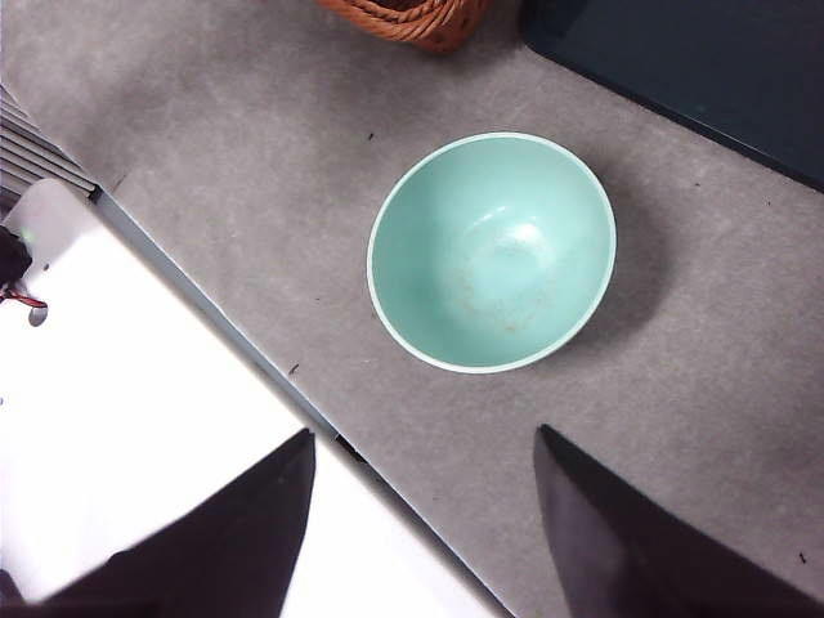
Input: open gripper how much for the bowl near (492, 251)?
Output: 120 millimetres wide.
